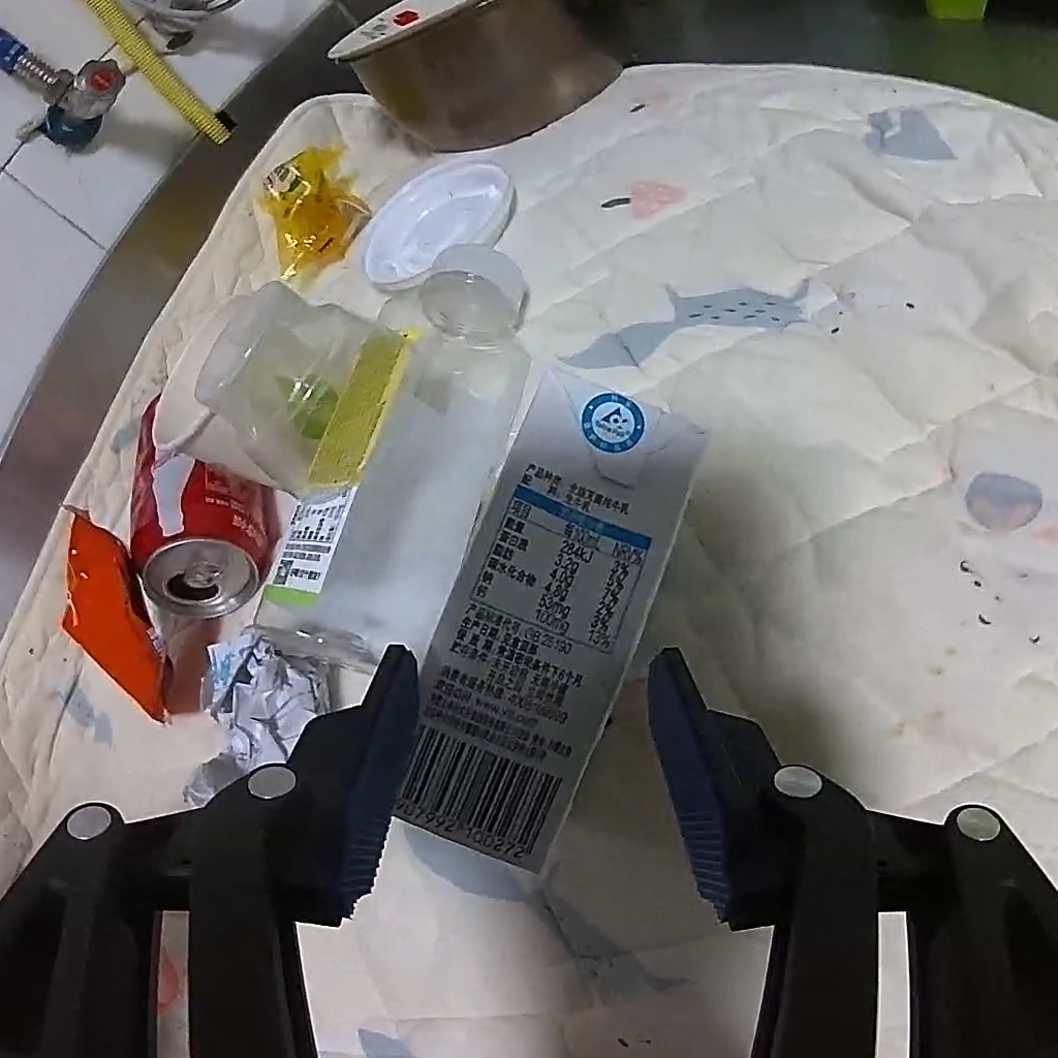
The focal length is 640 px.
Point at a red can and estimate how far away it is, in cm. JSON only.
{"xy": [201, 535], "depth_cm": 23.7}
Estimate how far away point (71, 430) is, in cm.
32.9
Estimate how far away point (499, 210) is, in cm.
30.4
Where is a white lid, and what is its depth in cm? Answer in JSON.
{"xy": [439, 220], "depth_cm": 33.1}
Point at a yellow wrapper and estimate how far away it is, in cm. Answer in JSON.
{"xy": [315, 215], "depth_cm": 35.2}
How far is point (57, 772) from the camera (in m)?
0.308
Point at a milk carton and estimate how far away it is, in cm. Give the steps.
Position in the image: (553, 587)
Endpoints: (455, 585), (632, 656)
Size in pixels = √((632 − 455)² + (656 − 585)²) = 191 px
Actual size ≈ 3.9 cm
Depth = focal length × actual size / size in pixels = 640 × 3.9 / 191 = 13.1 cm
